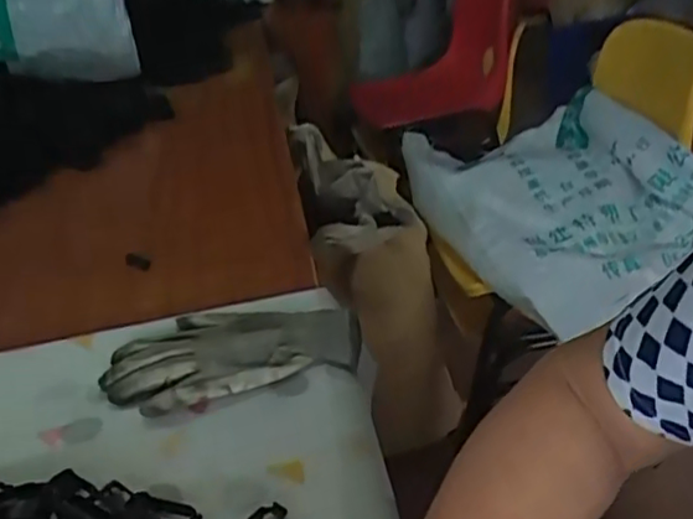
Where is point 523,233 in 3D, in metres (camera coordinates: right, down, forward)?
(0.245, -0.036, 1.008)

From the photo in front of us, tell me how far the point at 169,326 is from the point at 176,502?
19.1 centimetres

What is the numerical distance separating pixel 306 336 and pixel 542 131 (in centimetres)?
82.0

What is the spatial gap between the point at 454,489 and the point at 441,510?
0.049ft

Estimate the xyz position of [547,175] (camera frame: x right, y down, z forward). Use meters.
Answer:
(0.296, -0.124, 1.079)

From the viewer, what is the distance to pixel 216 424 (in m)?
0.55

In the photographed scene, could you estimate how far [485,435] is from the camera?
0.38 m

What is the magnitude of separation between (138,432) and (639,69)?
918mm

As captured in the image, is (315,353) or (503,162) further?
(503,162)

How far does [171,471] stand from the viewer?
0.51 metres

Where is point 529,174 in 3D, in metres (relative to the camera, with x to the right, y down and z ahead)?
(0.274, -0.127, 1.094)

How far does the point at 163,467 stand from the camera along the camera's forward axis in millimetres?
512

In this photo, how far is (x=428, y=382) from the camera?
48.12 inches

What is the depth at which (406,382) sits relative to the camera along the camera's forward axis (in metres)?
1.16

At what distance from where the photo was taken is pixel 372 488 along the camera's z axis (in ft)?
1.66

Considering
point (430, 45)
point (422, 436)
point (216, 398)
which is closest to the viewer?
point (216, 398)

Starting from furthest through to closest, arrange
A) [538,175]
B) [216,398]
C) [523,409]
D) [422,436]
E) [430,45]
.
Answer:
[430,45] → [422,436] → [538,175] → [216,398] → [523,409]

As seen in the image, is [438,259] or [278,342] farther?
[438,259]

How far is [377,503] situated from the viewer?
49.3cm

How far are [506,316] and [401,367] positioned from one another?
0.20m

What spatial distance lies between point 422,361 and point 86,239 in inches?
22.89

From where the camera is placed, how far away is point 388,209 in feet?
3.48

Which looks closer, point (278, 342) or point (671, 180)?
point (278, 342)
